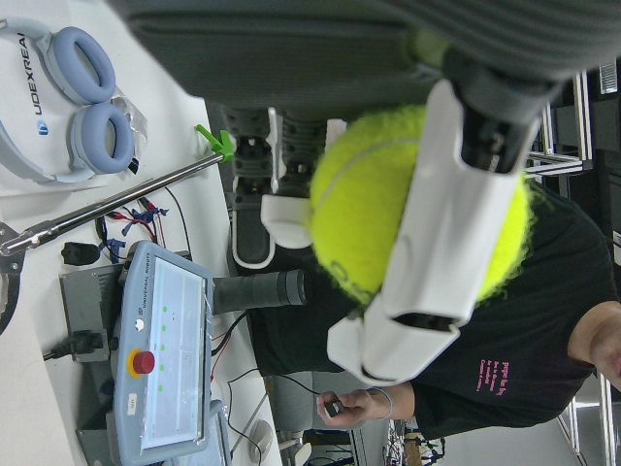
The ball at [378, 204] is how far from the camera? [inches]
It's roughly 4.4 inches from the lens.

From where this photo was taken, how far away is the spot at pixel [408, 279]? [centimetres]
The spot at pixel [408, 279] sits about 9.4 centimetres away.

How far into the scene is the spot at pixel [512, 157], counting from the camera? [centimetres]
That's 8.1 centimetres.

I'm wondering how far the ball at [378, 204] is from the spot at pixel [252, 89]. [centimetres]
About 4.0 centimetres.

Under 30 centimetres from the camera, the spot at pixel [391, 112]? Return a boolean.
True

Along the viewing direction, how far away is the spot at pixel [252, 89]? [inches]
It's 4.0 inches away.

